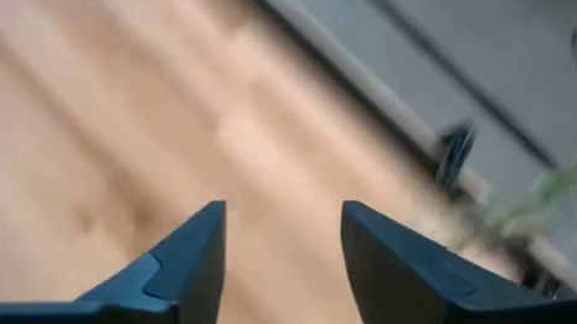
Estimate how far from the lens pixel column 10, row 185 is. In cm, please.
31.7
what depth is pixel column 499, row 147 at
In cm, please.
158.4
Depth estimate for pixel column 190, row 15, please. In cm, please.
42.1
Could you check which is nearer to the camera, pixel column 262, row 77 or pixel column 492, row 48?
pixel column 262, row 77
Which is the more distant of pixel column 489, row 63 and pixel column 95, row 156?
pixel column 489, row 63
